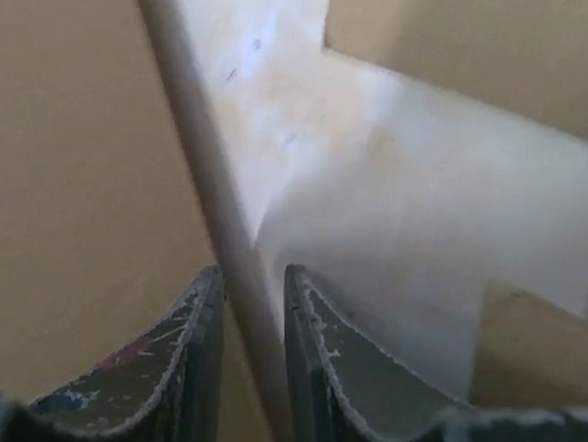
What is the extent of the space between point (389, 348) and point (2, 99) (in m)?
0.099

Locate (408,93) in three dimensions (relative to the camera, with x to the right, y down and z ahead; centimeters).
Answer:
(2.2, -2.4, 12.0)

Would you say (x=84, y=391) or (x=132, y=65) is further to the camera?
(x=132, y=65)

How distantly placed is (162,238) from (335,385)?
74 millimetres

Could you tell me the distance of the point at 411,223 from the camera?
12.5 cm

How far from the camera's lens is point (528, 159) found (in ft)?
0.345

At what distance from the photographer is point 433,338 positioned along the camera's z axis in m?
0.126

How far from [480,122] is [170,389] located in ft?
0.223

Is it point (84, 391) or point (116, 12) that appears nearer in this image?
point (84, 391)

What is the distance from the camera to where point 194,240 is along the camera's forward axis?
150 millimetres

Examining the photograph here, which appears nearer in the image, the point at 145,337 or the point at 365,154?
the point at 145,337

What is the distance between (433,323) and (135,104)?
86 millimetres

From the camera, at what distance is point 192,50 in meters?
0.169

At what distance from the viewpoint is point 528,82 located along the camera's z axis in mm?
94

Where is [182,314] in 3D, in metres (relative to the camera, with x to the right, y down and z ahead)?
(-0.020, 0.016, 0.111)

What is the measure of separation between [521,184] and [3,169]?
0.103 m

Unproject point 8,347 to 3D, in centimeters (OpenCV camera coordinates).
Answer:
(-5.7, 2.5, 12.4)

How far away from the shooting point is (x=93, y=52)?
0.495ft

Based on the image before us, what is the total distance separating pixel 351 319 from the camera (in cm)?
14.3

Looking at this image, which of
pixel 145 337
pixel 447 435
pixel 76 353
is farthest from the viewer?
pixel 76 353

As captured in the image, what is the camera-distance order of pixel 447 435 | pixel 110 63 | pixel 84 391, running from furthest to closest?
pixel 110 63 > pixel 84 391 > pixel 447 435

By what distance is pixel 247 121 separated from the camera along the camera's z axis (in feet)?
0.517
